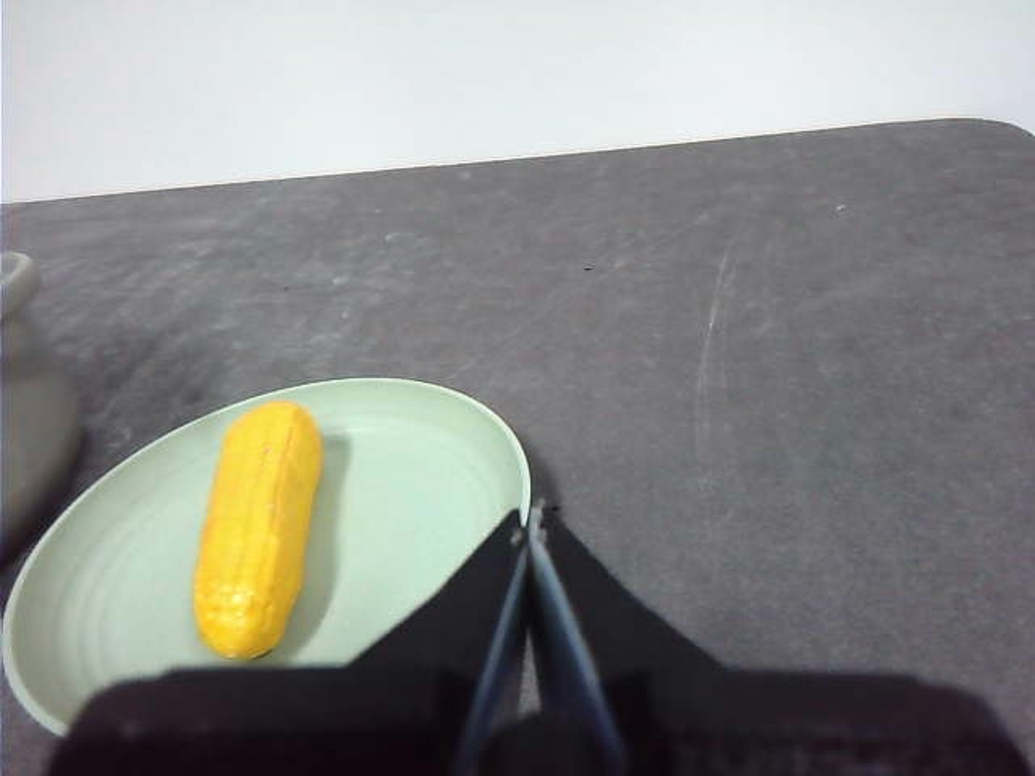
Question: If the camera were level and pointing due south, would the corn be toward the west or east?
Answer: east

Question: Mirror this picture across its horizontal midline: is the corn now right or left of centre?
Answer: left

